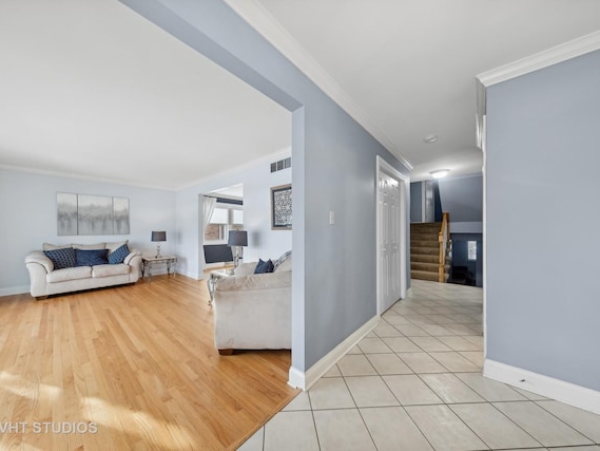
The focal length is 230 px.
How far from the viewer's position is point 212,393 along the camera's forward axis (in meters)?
1.63

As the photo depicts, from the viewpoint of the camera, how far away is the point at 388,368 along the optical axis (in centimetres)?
202

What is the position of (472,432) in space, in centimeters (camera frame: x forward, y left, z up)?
(141, -98, -119)

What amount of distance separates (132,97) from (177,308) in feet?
9.17

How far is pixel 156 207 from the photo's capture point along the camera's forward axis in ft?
19.0

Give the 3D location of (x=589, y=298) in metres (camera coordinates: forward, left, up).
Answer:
(1.64, -1.87, -0.47)

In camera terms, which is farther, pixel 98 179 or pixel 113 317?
pixel 98 179

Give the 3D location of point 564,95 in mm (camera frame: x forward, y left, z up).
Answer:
(1722, -1799, 889)

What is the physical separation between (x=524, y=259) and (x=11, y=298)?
7.05m

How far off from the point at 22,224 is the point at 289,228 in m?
5.15

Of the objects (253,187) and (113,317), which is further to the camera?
(253,187)

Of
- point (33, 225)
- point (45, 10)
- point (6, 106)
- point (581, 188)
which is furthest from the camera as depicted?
point (33, 225)

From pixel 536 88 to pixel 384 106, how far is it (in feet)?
3.45

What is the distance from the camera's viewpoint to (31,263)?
359cm

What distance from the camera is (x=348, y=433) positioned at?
53.1 inches

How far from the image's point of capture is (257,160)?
13.1 ft

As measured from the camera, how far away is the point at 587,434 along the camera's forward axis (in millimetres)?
1433

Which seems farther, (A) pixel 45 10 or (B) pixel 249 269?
(B) pixel 249 269

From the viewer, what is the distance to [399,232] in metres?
3.84

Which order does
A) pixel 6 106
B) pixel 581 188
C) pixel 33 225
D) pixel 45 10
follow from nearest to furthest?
pixel 45 10, pixel 581 188, pixel 6 106, pixel 33 225

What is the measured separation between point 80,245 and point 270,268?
4571 mm

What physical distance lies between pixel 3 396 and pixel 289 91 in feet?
9.62

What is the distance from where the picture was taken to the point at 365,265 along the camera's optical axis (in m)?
2.62
